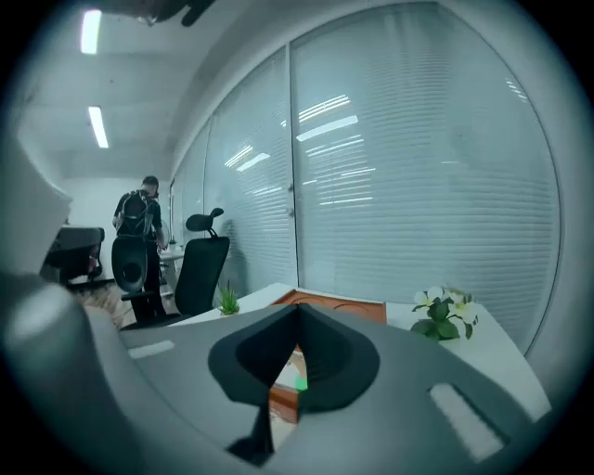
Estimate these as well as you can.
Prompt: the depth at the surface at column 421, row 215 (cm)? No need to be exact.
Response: The camera is 33 centimetres from the surface at column 421, row 215.

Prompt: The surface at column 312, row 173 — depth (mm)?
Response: 528 millimetres or so.

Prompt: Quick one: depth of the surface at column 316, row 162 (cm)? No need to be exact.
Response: The camera is 51 centimetres from the surface at column 316, row 162.

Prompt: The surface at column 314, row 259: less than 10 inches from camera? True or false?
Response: false

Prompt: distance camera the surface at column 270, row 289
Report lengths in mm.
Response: That's 612 millimetres.

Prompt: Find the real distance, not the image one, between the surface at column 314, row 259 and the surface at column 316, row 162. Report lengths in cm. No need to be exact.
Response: Estimated: 39 centimetres.

